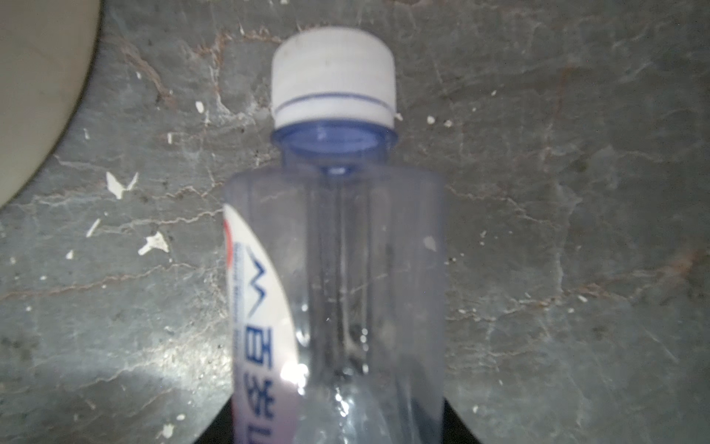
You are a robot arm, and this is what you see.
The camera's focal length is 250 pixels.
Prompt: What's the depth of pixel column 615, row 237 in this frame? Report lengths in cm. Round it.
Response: That's 11 centimeters.

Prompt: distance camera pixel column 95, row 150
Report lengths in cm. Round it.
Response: The depth is 9 centimeters.

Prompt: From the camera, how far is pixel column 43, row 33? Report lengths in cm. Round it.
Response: Close to 7 centimeters.

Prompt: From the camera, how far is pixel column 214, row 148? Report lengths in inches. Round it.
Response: I'd estimate 4 inches.

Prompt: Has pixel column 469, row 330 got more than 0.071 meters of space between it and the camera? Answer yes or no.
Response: yes

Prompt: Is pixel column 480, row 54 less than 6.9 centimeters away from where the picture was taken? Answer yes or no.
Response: no

